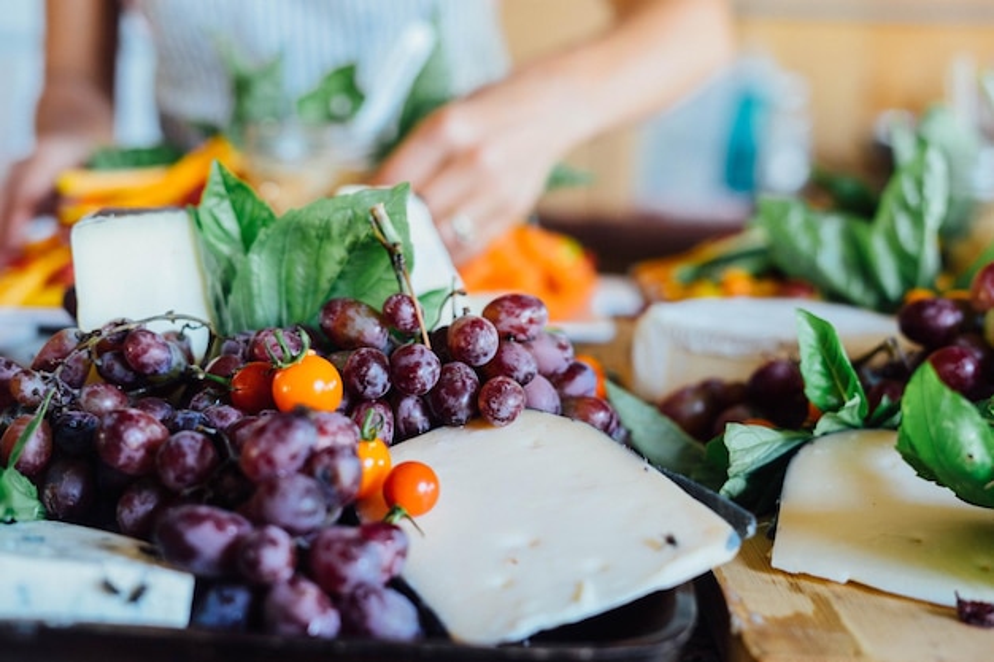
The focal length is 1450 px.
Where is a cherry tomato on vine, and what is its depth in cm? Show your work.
Pixel: (308, 384)
Endpoints: (273, 388), (340, 381)
Apparent size = √((340 - 273)² + (388 - 381)²) = 67 px
Actual size ≈ 2.1 cm
Depth = focal length × actual size / apparent size = 1450 × 2.1 / 67 = 45.4 cm
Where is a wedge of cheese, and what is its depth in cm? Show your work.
Pixel: (547, 529)
Endpoints: (362, 513), (737, 535)
Apparent size = √((737 - 362)² + (535 - 513)²) = 376 px
Actual size ≈ 11.6 cm
Depth = focal length × actual size / apparent size = 1450 × 11.6 / 376 = 44.7 cm
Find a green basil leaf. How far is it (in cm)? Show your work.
Pixel: (318, 261)
Endpoints: (229, 311), (405, 210)
Apparent size = √((405 - 229)² + (311 - 210)²) = 203 px
Actual size ≈ 7.6 cm
Depth = focal length × actual size / apparent size = 1450 × 7.6 / 203 = 54.3 cm
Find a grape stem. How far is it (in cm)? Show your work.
Pixel: (397, 261)
Endpoints: (375, 205), (431, 346)
Apparent size = √((431 - 375)² + (346 - 205)²) = 152 px
Actual size ≈ 5.4 cm
Depth = focal length × actual size / apparent size = 1450 × 5.4 / 152 = 51.5 cm
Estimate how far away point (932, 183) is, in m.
0.746
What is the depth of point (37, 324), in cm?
76.3
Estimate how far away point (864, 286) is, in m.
0.764
